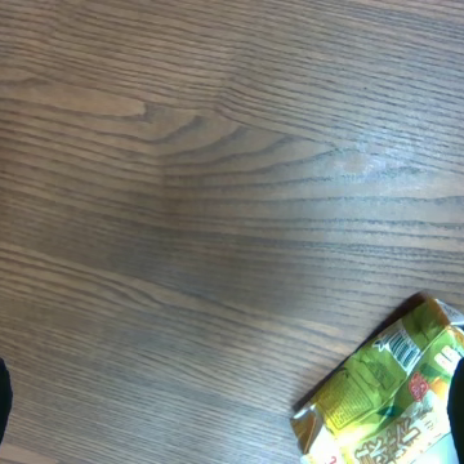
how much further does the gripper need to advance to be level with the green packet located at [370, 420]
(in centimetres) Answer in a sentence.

The approach depth from the fingertips to the green packet located at [370, 420] is about 10.9 centimetres.

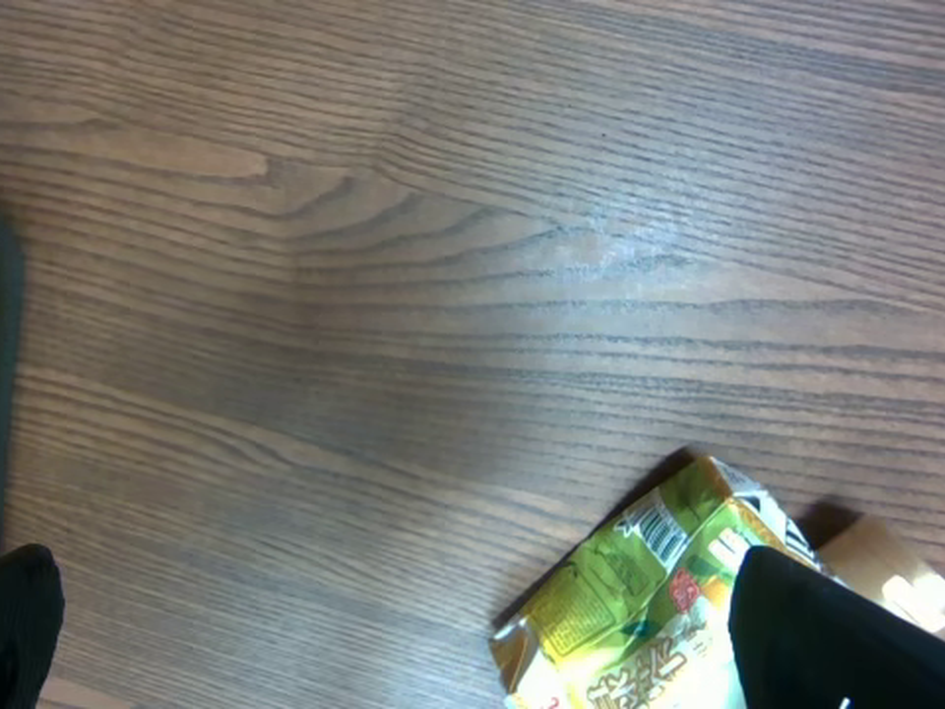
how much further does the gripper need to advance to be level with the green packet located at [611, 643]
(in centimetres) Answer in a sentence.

The approach depth from the fingertips to the green packet located at [611, 643] is about 11.0 centimetres.

